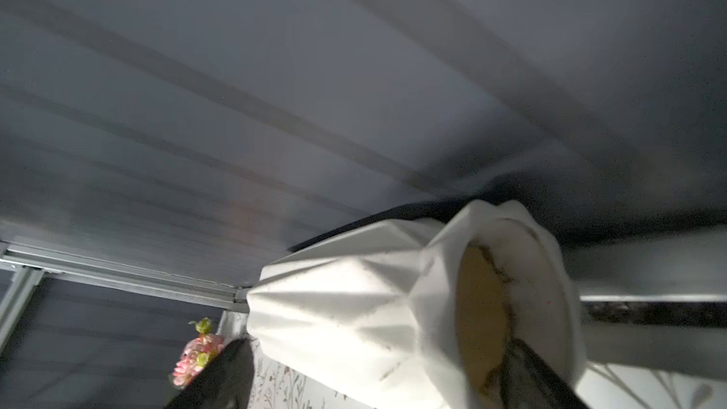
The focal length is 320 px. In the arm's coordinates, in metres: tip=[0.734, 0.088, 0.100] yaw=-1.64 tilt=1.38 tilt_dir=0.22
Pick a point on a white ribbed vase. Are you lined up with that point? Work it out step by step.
White ribbed vase: pixel (356, 311)
Where the gripper would land if lowered vertically: (402, 364)
Gap right in the picture: about -0.011 m
Gap up in the picture: about 0.016 m
Picture right, in the arm's axes = (cos(yaw), sin(yaw)) = (cos(-1.64), sin(-1.64)) = (-0.069, -0.998)
Picture up, in the arm's axes = (-sin(yaw), cos(yaw)) = (0.998, -0.069)
Move = gap right * picture right + gap up * picture up = -0.011 * (-0.069, -0.998) + 0.016 * (0.998, -0.069) = (0.017, 0.010) m
Goal = tip + move = (0.734, 0.088) + (0.017, 0.010) = (0.751, 0.098) m
Length of the move = sqrt(0.017^2 + 0.010^2) = 0.01972 m
Lined up (within 0.02 m)? 0.01972 < 0.02, so yes
